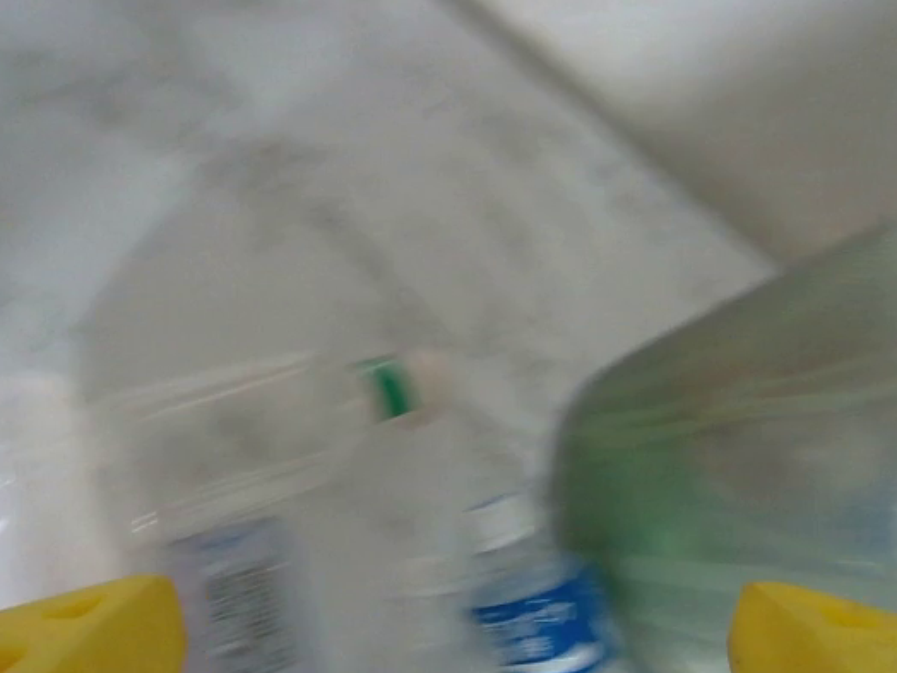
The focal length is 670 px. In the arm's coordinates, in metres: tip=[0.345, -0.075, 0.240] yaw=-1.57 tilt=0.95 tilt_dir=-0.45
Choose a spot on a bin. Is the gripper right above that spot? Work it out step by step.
Bin: at (795, 425)
Where the gripper would land: (198, 612)
Error right in the image ≈ 0.182 m
Error up in the image ≈ 0.070 m
Image right, in the arm's axes = (cos(yaw), sin(yaw)) = (cos(-1.57), sin(-1.57)) = (0.001, -1.000)
Image up, in the arm's axes = (-sin(yaw), cos(yaw)) = (1.000, 0.001)
Move = error right · image right + error up · image up = 0.182 · (0.001, -1.000) + 0.070 · (1.000, 0.001) = (0.070, -0.182) m
New position = tip + move = (0.345, -0.075) + (0.070, -0.182) = (0.415, -0.257) m
Distance to move = √(0.070² + (-0.182)²) = 0.195 m
Lined up (within 0.02 m)? 0.195 ≥ 0.02, so no
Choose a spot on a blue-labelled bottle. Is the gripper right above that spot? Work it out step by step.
Blue-labelled bottle: at (538, 620)
Where the gripper would land: (198, 612)
Error right in the image ≈ 0.145 m
Error up in the image ≈ -0.001 m
Image right, in the arm's axes = (cos(yaw), sin(yaw)) = (cos(-1.57), sin(-1.57)) = (0.001, -1.000)
Image up, in the arm's axes = (-sin(yaw), cos(yaw)) = (1.000, 0.001)
Move = error right · image right + error up · image up = 0.145 · (0.001, -1.000) + (-0.001) · (1.000, 0.001) = (-0.001, -0.145) m
New position = tip + move = (0.345, -0.075) + (-0.001, -0.145) = (0.344, -0.220) m
Distance to move = √((-0.001)² + (-0.145)²) = 0.145 m
Lined up (within 0.02 m)? 0.145 ≥ 0.02, so no
